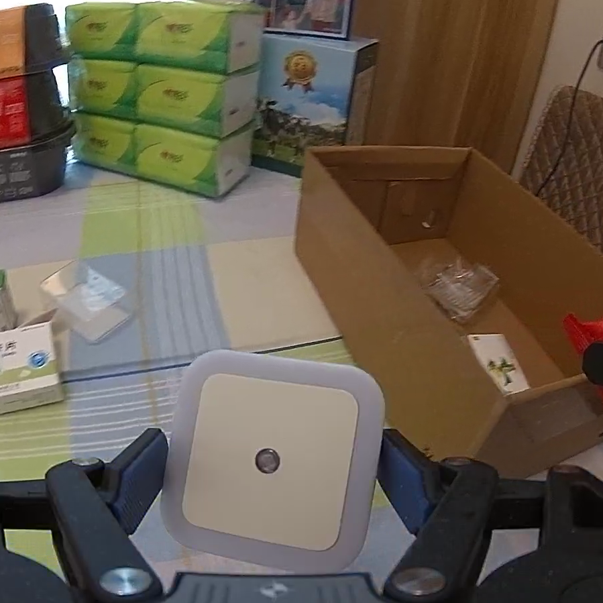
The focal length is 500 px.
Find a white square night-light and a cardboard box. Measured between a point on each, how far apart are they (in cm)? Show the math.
White square night-light: pixel (273, 454), depth ≈ 13.5 cm
Cardboard box: pixel (422, 209), depth ≈ 57.2 cm
Offset in the image plane ≈ 24.4 cm
Depth offset = 57.2 - 13.5 = 43.7 cm
Total distance = √(offset in the image plane² + depth offset²) = √(24.4² + 43.7²) = 50.1 cm
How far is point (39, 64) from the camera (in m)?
0.51
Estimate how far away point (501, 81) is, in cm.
86.2
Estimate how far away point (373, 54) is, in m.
0.64
